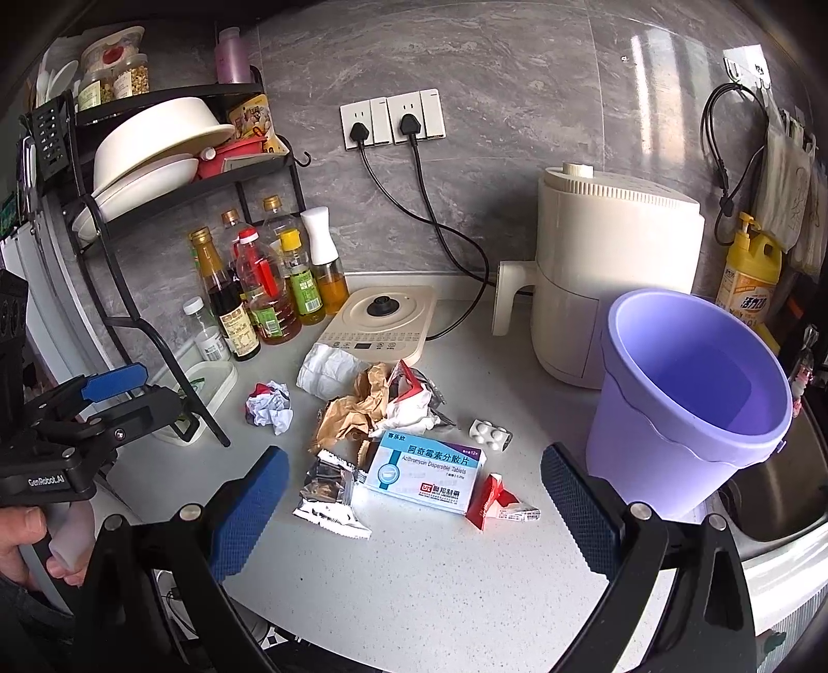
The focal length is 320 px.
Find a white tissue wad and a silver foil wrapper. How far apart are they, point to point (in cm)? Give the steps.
White tissue wad: at (331, 365), depth ≈ 42.3 cm
Silver foil wrapper: at (328, 491), depth ≈ 25.7 cm
Offset across the image ≈ 11.3 cm
Depth offset = 42.3 − 25.7 = 16.6 cm
Straight-line distance = √(offset across the image² + depth offset²) = √(11.3² + 16.6²) = 20.1 cm
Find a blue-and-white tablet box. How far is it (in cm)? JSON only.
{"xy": [425, 468], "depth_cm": 28.9}
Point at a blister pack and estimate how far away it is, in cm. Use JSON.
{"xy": [489, 434], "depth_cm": 31.6}
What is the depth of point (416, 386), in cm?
34.4
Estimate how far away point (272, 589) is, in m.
0.216
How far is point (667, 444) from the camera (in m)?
0.146
